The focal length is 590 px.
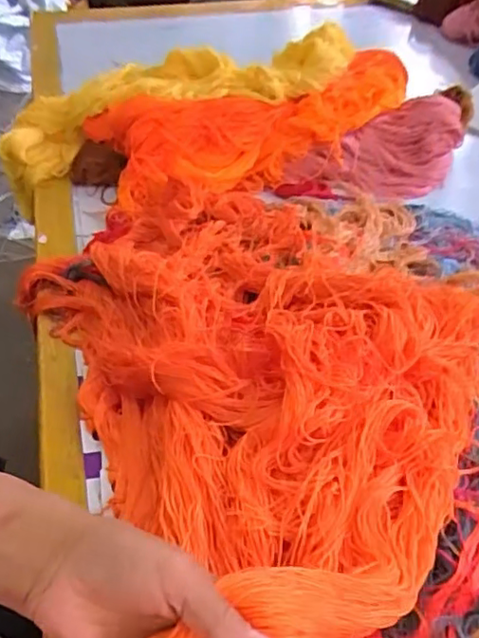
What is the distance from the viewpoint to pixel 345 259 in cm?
58.1

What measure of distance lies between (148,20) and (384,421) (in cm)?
116.6

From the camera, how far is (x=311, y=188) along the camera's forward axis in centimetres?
76.8

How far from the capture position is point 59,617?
269 mm

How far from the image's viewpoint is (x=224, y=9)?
131.6 centimetres

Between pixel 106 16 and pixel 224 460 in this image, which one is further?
pixel 106 16

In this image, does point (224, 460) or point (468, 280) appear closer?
point (224, 460)

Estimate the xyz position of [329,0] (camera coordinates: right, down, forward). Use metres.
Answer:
(0.183, -0.661, 1.379)

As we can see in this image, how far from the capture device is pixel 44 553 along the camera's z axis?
0.887 ft

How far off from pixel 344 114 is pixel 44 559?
666mm

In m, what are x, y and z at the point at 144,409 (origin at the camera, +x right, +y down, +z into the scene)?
(-0.077, 0.073, 0.468)

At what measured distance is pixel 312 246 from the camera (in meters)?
0.59

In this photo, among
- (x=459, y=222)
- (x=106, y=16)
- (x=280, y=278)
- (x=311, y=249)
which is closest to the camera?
(x=280, y=278)

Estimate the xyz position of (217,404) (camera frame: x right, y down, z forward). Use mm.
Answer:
(-17, 64, 437)

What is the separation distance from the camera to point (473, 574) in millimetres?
358

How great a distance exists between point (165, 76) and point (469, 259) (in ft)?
1.37

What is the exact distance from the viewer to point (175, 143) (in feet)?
2.40

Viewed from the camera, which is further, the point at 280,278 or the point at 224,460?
the point at 280,278

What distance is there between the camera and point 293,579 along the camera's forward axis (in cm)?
29.3

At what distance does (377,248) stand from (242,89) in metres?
0.28

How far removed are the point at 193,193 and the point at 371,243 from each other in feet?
0.66

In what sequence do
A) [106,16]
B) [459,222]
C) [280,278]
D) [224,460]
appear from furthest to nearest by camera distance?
[106,16]
[459,222]
[280,278]
[224,460]

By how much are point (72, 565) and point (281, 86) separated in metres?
0.65
